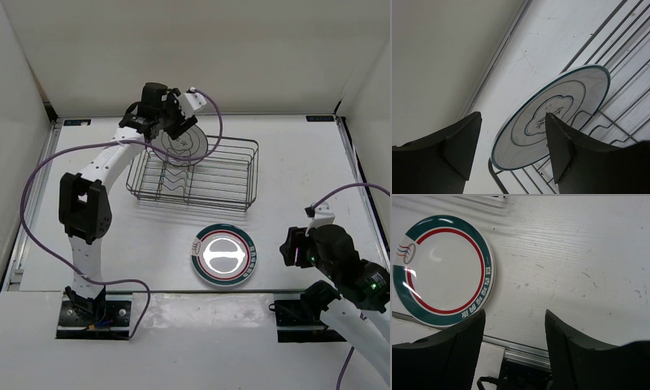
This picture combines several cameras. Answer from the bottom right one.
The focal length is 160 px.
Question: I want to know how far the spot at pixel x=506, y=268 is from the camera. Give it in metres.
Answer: about 0.286 meters

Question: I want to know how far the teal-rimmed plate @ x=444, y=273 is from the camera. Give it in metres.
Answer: about 0.302 meters

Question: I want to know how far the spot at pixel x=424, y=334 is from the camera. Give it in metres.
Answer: about 0.312 meters

